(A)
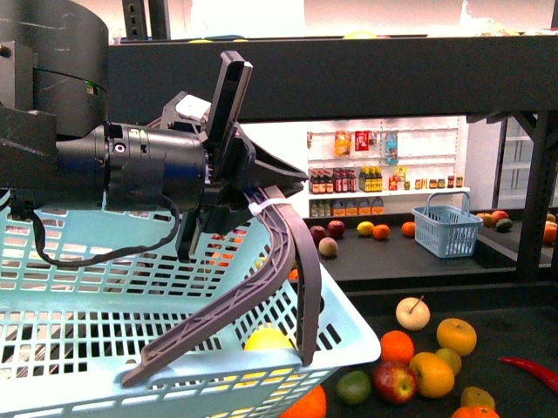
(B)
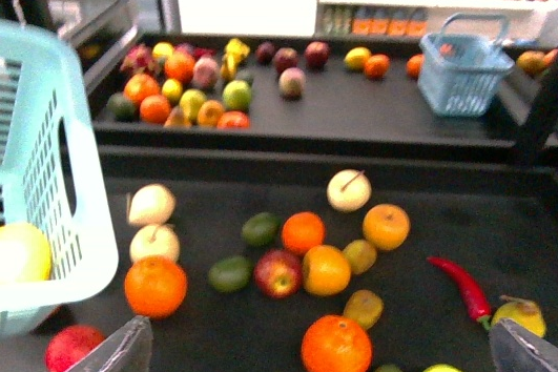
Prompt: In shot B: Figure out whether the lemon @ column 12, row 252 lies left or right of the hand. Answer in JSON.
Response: {"result": "left"}

